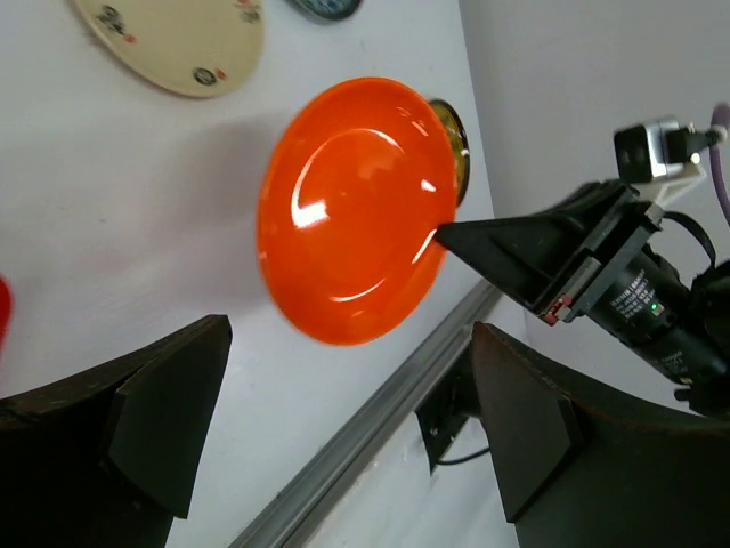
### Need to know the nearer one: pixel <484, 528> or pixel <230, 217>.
pixel <230, 217>

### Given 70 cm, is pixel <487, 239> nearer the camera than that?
yep

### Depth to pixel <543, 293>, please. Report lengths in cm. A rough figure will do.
29 cm

